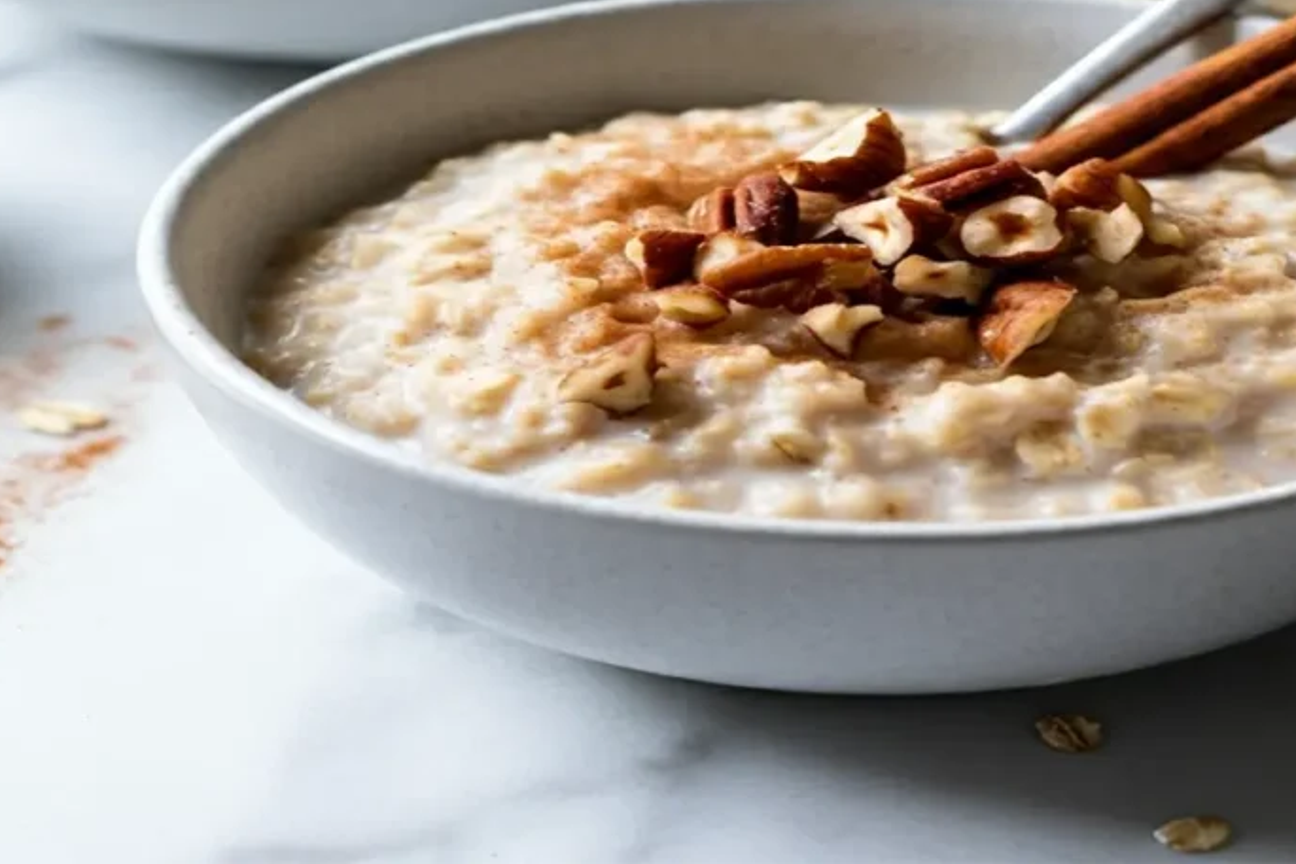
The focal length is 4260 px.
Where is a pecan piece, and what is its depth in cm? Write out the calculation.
Position in the image: (767, 263)
Endpoints: (695, 269), (867, 252)
Apparent size = √((867 − 695)² + (269 − 252)²) = 173 px
True size ≈ 1.9 cm
Distance = focal length × true size ÷ apparent size = 4260 × 1.9 ÷ 173 = 46.8 cm
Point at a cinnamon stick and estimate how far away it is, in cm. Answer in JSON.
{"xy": [1225, 72], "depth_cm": 50.3}
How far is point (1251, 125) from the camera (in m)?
0.501
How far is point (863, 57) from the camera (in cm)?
53.3
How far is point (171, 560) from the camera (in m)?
0.481
